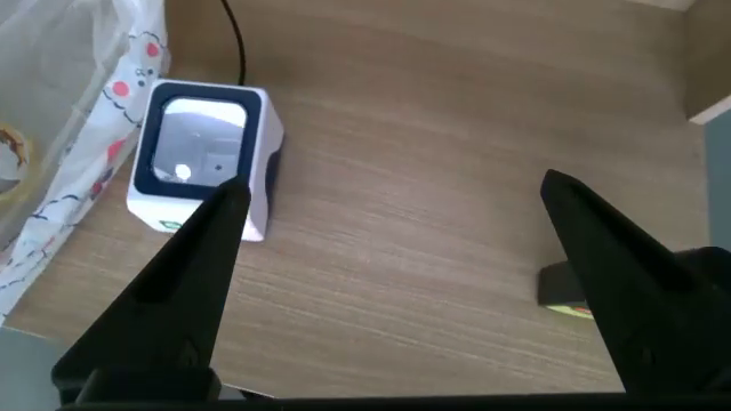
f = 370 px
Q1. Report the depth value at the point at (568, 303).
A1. Around 0.277 m

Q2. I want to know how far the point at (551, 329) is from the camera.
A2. Around 0.315 m

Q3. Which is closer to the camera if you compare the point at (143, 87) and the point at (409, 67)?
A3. The point at (143, 87)

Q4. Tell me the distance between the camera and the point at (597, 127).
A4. Around 0.383 m

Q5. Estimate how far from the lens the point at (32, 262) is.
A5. Around 0.308 m

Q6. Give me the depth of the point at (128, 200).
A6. Around 0.278 m

